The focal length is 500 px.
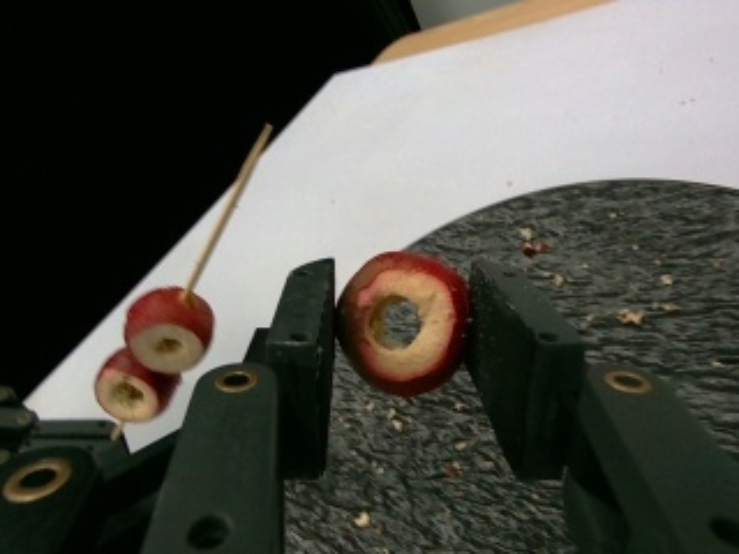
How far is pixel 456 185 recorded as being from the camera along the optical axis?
0.289 meters

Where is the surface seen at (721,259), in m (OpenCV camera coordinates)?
(0.106, -0.005, 0.152)

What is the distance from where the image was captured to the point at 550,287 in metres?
0.186

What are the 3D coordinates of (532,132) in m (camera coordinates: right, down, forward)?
(0.091, -0.081, 0.282)

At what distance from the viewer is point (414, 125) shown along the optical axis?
0.373m

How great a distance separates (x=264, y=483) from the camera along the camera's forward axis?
0.053 meters

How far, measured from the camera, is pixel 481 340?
98mm

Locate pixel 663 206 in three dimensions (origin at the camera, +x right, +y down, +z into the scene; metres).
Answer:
(0.101, -0.024, 0.172)

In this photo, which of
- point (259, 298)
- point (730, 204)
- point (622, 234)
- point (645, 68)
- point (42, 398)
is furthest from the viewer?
point (42, 398)

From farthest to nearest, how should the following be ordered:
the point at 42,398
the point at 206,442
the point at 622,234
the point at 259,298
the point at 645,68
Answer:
the point at 42,398 > the point at 259,298 > the point at 645,68 > the point at 622,234 > the point at 206,442

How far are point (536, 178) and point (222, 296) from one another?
230mm

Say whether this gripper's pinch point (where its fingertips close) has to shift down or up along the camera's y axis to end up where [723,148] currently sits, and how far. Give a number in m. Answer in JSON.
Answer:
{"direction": "up", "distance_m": 0.057}

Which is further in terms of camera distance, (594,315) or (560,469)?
(594,315)

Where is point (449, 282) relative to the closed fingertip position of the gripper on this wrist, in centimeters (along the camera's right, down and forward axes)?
(1.0, -0.5, -0.6)

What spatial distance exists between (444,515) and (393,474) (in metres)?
0.025

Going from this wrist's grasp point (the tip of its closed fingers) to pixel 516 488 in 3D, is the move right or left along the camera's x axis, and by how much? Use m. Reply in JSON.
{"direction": "right", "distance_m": 0.036}

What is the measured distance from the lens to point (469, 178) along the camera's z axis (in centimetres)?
28.6

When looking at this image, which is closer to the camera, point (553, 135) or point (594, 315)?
point (594, 315)

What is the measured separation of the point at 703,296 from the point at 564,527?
0.259 feet

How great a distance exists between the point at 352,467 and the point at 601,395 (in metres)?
0.134

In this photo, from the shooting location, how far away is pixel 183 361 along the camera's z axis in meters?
0.179

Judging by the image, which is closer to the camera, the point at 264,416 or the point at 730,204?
the point at 264,416

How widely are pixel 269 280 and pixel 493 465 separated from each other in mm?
219

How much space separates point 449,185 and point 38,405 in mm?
391

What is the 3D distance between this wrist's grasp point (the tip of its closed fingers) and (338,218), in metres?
0.239

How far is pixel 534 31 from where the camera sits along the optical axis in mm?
368

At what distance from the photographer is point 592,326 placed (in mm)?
168
